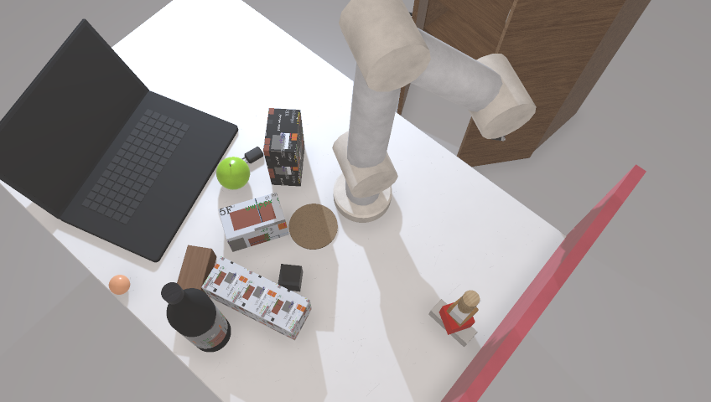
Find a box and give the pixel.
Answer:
(253, 222)

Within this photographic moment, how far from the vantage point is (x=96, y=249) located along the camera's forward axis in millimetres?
1227

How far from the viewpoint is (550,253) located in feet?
4.08

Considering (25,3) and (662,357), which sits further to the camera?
(25,3)

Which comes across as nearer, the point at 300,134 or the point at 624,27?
the point at 300,134

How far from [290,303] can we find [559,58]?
0.94m

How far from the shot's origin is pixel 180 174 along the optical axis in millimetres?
1288

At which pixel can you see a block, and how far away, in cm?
(196, 267), 116.1 cm

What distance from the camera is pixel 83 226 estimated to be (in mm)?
1234

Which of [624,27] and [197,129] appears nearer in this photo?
[197,129]

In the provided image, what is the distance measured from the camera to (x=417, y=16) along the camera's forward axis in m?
1.64

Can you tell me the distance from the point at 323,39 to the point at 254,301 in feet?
4.48

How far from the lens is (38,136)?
1165 mm

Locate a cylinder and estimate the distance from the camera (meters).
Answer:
(469,301), 0.992 meters

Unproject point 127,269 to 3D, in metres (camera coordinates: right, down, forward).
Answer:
(-0.468, 0.140, 1.210)

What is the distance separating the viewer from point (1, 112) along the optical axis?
81.23 inches

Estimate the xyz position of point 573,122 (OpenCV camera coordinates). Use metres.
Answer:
(0.774, -0.278, 2.093)

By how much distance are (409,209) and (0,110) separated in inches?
63.34

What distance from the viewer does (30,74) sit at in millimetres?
2130

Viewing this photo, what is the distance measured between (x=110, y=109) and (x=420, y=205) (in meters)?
0.71
